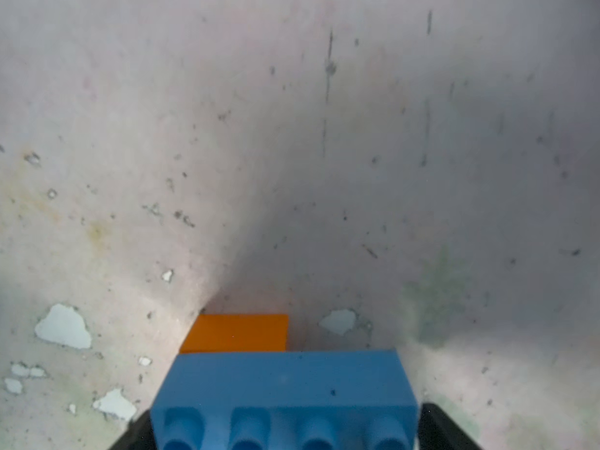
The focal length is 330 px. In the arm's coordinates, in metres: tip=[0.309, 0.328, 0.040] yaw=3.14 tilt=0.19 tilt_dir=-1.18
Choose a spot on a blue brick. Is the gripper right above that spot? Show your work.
Blue brick: at (287, 381)
Spot straight below the gripper: (284, 419)
Offset right in the picture ≈ 0.001 m
Offset up in the picture ≈ 0.017 m
Picture right, in the arm's axes = (cos(yaw), sin(yaw)) = (cos(3.14), sin(3.14)) = (-1.000, 0.002)
Picture up, in the arm's axes = (-sin(yaw), cos(yaw)) = (-0.002, -1.000)
Move = offset right × picture right + offset up × picture up = 0.001 × (-1.000, 0.002) + 0.017 × (-0.002, -1.000) = (-0.001, -0.017) m
Goal = tip + move = (0.309, 0.328) + (-0.001, -0.017) = (0.308, 0.311) m
Distance to move = √((-0.001)² + (-0.017)²) = 0.017 m
Lined up (within 0.02 m)? 0.017 < 0.02, so yes
